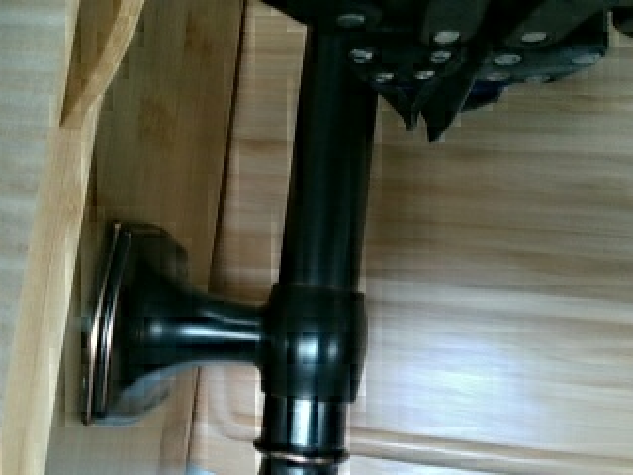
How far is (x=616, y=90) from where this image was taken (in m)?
0.227

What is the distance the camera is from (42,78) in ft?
0.804

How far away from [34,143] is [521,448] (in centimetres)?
21.7

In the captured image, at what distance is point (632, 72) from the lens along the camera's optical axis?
0.227m

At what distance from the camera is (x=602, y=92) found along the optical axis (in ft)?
0.746

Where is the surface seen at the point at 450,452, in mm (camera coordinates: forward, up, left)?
(218, -76, -47)

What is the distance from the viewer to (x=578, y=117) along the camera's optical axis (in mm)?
227

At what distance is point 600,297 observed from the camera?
0.719 ft

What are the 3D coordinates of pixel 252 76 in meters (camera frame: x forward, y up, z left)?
(0.238, 0.063, 0.025)

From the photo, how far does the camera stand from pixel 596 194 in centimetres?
22.3

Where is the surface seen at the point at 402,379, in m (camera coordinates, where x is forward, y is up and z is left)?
(0.223, -0.051, -0.031)

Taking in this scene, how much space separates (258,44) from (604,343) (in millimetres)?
169

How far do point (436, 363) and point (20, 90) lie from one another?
19.6 centimetres

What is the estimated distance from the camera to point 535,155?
0.744 feet

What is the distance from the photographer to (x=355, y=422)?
22.3cm

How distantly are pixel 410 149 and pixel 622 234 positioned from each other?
8.1 cm

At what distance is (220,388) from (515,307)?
11.1 cm

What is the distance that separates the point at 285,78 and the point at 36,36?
105 mm
